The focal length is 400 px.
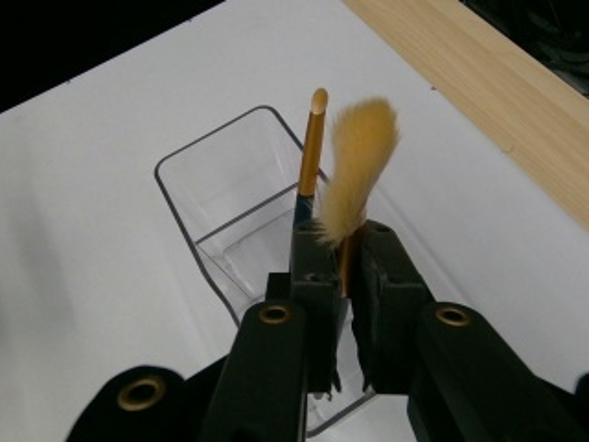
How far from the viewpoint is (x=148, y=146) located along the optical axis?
0.320 metres

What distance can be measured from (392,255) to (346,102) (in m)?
0.247

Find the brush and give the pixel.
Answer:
(356, 161)

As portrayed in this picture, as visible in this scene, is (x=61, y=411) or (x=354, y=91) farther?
(x=354, y=91)

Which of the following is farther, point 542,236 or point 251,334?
point 542,236

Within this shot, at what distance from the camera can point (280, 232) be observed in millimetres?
268

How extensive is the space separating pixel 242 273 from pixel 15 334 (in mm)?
157

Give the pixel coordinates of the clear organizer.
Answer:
(225,196)

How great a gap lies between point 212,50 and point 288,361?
0.350 m

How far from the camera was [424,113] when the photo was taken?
0.298 meters

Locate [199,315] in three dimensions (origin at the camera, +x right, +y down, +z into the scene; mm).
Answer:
(-60, 60, 254)

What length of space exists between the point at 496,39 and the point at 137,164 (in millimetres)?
328

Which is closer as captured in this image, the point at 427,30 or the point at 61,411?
the point at 61,411

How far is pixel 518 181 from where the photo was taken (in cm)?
26.5

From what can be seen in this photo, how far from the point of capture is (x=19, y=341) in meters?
0.264

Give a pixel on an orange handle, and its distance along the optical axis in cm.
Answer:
(311,139), 15.4 cm

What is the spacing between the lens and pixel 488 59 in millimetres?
344

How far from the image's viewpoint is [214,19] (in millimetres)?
375

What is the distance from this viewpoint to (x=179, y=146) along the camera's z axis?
1.037 ft

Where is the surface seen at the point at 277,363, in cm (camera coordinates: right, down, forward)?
(-0.3, 2.2, 6.0)
